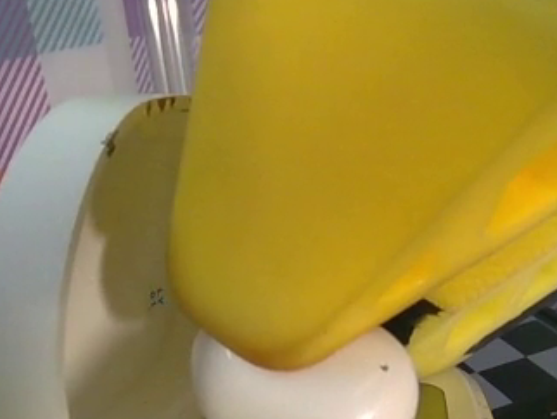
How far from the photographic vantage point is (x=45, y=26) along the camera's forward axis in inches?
25.81

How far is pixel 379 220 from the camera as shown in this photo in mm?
50

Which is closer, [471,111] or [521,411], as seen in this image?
[471,111]

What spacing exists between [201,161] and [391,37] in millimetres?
18

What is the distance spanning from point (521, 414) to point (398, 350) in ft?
1.280

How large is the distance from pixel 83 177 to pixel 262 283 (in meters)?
0.017

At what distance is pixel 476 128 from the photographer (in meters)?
0.046

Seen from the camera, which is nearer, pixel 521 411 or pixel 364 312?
pixel 364 312

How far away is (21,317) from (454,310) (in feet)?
0.138

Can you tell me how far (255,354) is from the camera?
5.6 centimetres

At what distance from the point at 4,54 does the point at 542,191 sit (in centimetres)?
63.2

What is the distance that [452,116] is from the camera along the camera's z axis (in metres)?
0.047

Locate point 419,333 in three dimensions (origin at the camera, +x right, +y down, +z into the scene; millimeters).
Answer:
(15, 13, 69)

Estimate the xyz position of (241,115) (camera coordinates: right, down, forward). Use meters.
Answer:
(-0.003, -0.007, 0.053)

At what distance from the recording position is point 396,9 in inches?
1.87

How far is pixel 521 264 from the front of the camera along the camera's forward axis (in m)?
0.072

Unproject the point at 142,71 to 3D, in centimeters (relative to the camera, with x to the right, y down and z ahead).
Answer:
(-15.0, -15.2, 77.9)

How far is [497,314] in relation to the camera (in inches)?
3.25

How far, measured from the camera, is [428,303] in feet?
0.227

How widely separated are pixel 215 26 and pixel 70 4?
2.234 feet

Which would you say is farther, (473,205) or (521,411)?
(521,411)
